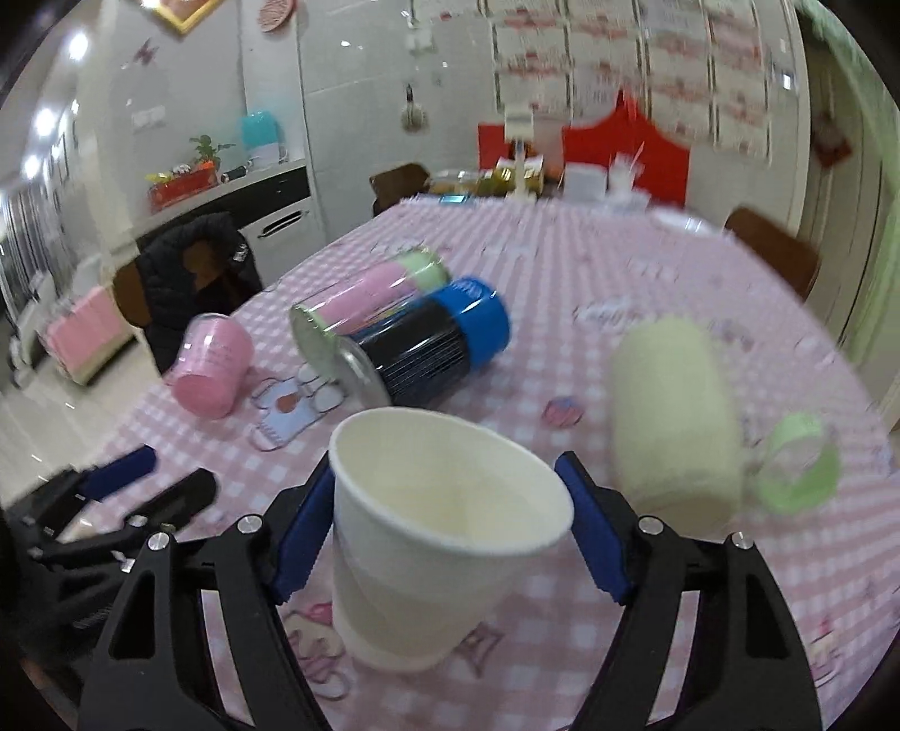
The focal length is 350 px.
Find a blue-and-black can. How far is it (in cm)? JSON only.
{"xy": [414, 353], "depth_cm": 20.0}
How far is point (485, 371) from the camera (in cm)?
26.5
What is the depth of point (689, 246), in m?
0.502
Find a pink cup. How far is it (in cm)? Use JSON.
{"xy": [211, 366], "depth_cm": 21.7}
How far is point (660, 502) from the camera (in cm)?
11.6
